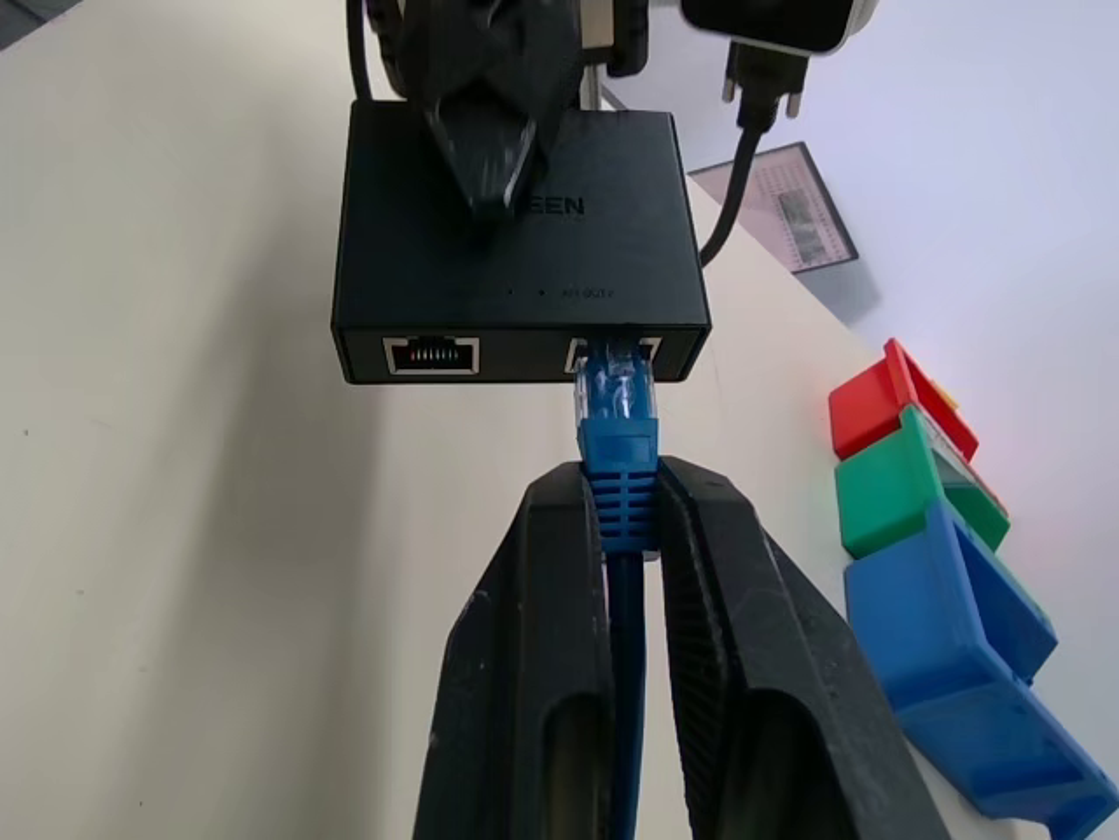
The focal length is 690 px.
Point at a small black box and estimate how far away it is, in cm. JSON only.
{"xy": [444, 298], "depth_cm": 11.0}
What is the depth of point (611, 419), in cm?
10.4
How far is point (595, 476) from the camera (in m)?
0.100
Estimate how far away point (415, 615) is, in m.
0.217
